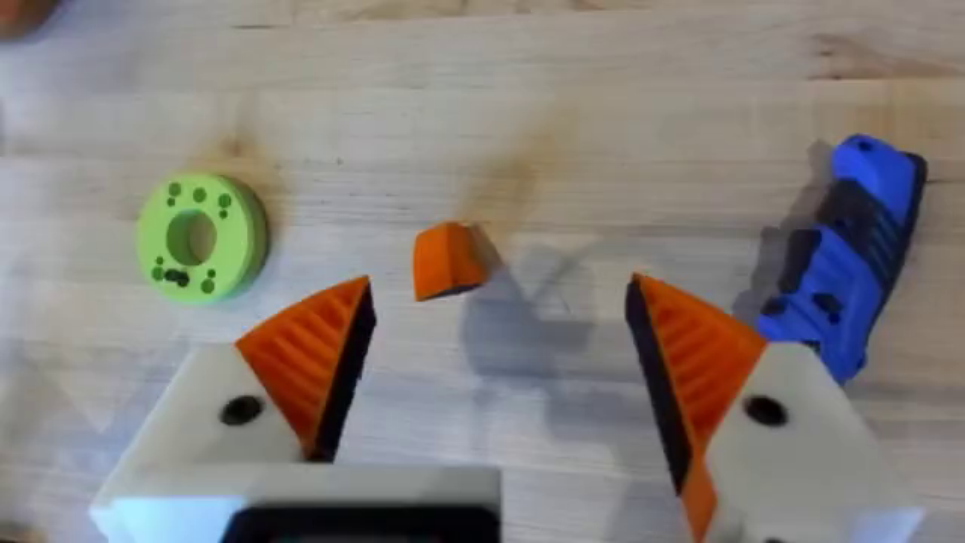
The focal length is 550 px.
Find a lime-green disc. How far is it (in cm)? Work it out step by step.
Position in the image: (199, 196)
Edge pixels: (137, 238), (266, 238)
Apparent span = 266 - 137 = 129 px
True span ≈ 9.1 cm
Distance from the camera = focal length · true span / apparent span = 550 · 9.1 / 129 = 38.8 cm
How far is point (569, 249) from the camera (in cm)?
34.0
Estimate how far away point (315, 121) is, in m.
0.373
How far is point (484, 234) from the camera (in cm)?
35.0
